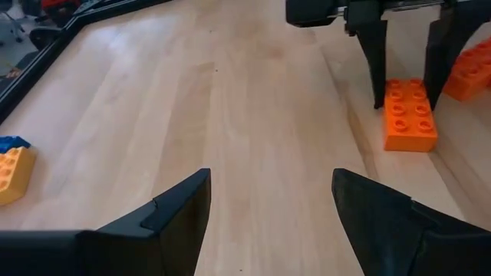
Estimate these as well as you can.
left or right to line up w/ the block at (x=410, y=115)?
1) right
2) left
1
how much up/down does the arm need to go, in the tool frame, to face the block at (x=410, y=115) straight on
0.8 centimetres up
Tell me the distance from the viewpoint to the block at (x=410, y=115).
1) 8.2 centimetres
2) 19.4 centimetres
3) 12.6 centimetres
2
